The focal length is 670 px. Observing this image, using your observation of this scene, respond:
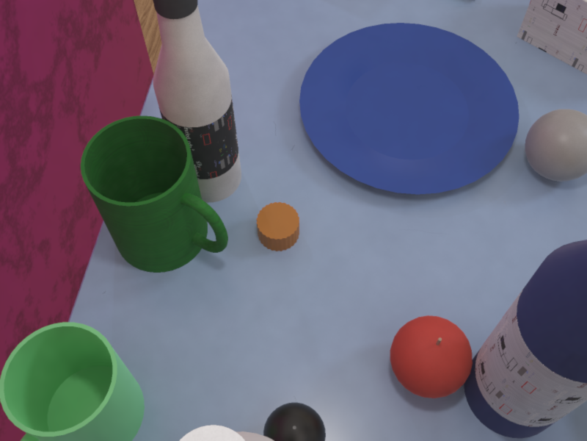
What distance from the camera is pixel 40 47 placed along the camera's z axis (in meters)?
1.07

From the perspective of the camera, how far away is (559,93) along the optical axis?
0.70m

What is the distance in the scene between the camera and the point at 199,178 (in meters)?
0.60

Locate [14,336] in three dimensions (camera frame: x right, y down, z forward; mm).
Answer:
(-466, 194, 1118)

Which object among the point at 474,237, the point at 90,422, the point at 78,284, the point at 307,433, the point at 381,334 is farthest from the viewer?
the point at 78,284

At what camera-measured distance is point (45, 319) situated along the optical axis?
1.23 metres

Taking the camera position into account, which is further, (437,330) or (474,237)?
(474,237)

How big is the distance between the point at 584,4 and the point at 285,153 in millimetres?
326

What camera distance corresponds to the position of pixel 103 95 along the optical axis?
1353 mm

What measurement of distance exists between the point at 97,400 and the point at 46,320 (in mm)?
760

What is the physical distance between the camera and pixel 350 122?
674mm

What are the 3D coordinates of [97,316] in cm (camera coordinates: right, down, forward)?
(-16.9, 8.2, 57.6)

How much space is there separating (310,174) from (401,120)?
11.1 centimetres

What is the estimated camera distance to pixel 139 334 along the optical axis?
0.57 m

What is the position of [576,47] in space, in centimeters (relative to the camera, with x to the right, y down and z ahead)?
(29.3, -17.9, 69.4)

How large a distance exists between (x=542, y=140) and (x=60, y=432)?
0.46 m

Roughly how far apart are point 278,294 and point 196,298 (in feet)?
0.23

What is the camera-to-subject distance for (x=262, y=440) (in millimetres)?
334

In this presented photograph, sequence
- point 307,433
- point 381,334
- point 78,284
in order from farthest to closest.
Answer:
point 78,284
point 381,334
point 307,433

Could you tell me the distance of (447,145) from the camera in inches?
25.97

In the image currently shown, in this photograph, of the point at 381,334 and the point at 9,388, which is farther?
the point at 381,334

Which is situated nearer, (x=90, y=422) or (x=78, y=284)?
(x=90, y=422)

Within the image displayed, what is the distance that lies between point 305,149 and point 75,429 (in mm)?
342
